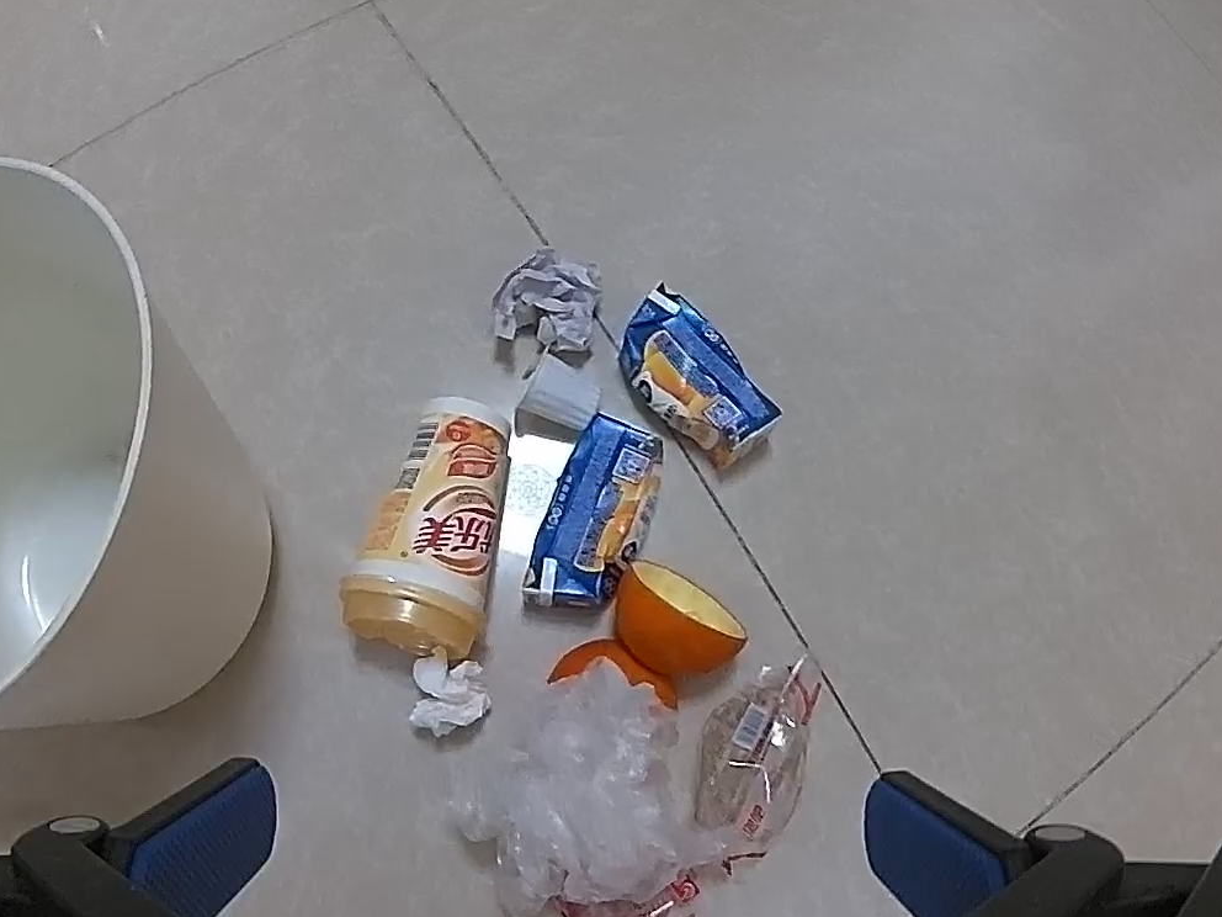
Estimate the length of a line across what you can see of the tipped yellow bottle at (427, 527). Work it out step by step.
True size ~ 7.5 cm
Endpoints: (373, 520), (500, 538)
Size in the image = sqrt((500 - 373)**2 + (538 - 520)**2) = 128 px
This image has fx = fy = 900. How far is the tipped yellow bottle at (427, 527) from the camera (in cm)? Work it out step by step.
Depth = focal length * true size / size in the image = 900 * 7.5 / 128 = 52.7 cm
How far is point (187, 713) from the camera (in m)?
0.512
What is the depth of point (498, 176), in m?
0.615
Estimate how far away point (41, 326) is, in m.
0.422
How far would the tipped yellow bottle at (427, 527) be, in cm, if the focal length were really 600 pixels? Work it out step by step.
Depth = focal length * true size / size in the image = 600 * 7.5 / 128 = 35.2 cm
